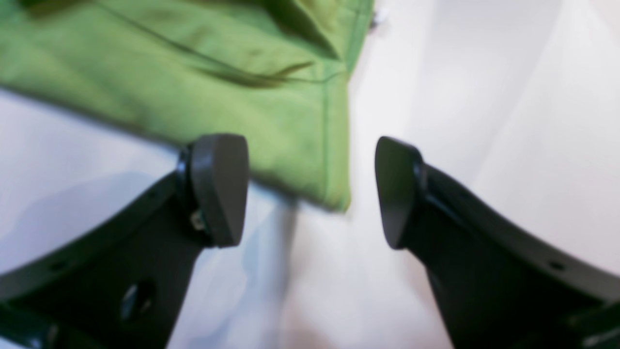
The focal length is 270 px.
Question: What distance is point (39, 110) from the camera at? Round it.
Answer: 13 cm

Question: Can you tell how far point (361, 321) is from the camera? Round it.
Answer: 18 cm

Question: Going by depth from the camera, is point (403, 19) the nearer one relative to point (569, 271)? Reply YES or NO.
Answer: NO

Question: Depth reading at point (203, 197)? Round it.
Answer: 8 cm

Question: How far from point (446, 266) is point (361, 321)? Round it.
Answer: 14 cm

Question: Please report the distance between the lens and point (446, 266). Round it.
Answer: 7 cm

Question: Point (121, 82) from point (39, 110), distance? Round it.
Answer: 4 cm

